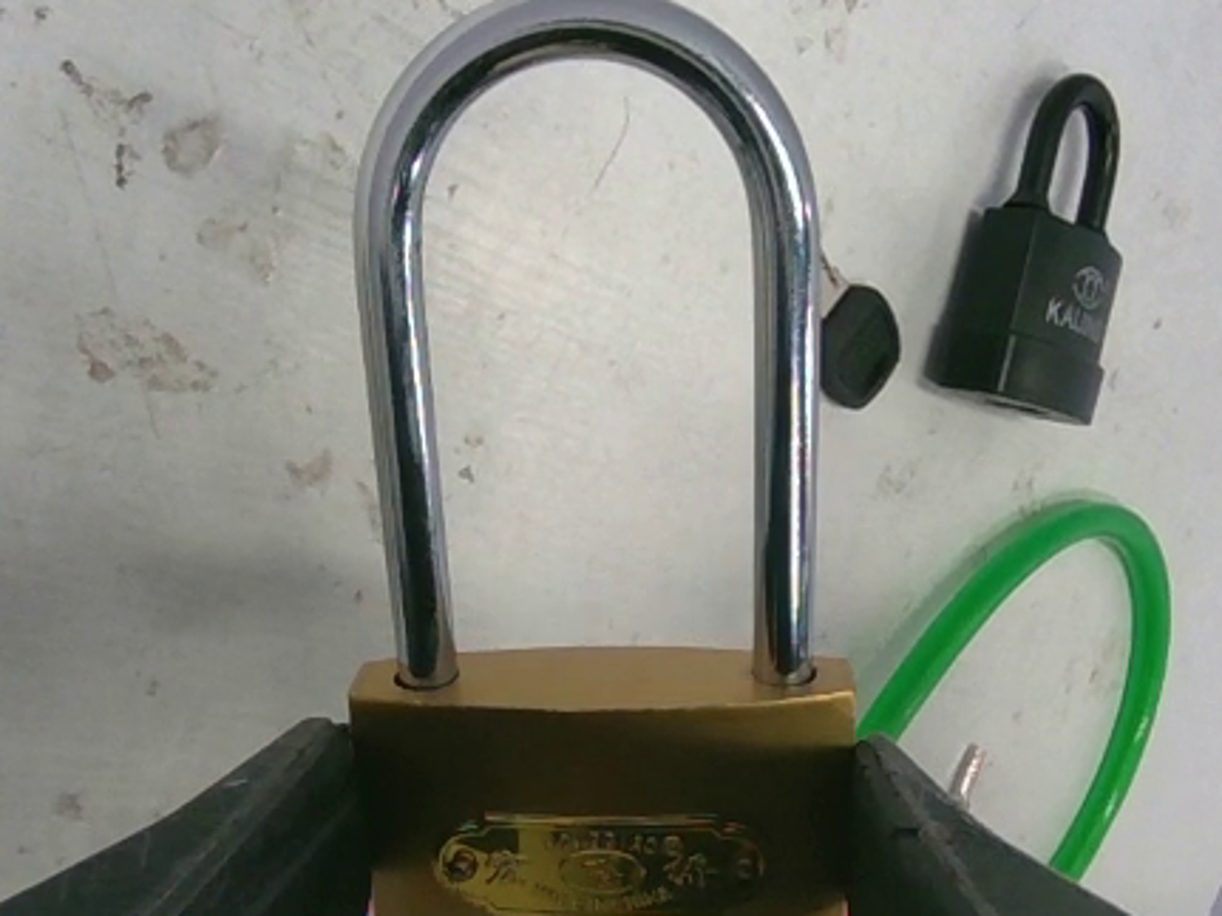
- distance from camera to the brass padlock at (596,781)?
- 0.134 m.
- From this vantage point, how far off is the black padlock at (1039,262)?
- 0.309 m.
